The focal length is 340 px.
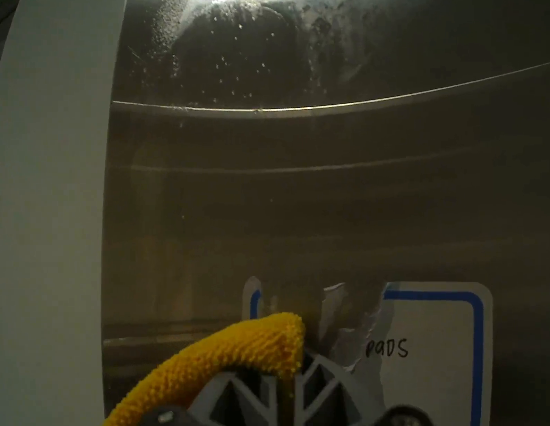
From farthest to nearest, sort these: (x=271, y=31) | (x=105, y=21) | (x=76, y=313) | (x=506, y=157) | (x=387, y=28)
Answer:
1. (x=105, y=21)
2. (x=76, y=313)
3. (x=271, y=31)
4. (x=387, y=28)
5. (x=506, y=157)

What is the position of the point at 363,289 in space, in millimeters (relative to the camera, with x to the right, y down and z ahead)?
(30, 26, 113)

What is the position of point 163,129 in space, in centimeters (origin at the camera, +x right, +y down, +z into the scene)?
(-5.4, -4.1, 16.6)

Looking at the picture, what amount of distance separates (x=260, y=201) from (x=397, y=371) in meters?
0.081

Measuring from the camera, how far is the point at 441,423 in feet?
0.308

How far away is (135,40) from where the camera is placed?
18.9cm

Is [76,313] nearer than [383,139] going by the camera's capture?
No

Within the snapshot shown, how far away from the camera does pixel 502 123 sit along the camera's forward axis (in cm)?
10.6

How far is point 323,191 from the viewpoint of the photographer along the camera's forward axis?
12.6cm

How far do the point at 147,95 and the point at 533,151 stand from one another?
0.171 meters

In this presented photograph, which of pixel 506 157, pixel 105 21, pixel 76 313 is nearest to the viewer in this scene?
pixel 506 157

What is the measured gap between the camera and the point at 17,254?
0.921ft

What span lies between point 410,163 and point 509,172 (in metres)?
0.032

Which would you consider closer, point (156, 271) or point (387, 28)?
point (387, 28)

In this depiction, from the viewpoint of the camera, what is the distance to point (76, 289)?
23.3cm

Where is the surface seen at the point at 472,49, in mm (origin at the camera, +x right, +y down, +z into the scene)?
(70, -60, 115)

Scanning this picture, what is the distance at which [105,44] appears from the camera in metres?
0.265

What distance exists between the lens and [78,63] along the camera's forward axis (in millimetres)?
281

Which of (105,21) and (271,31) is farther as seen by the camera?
(105,21)

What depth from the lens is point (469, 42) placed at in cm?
11.6

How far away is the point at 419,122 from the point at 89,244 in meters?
0.222

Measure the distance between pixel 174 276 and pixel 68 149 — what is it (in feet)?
0.609

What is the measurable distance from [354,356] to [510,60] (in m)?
0.117
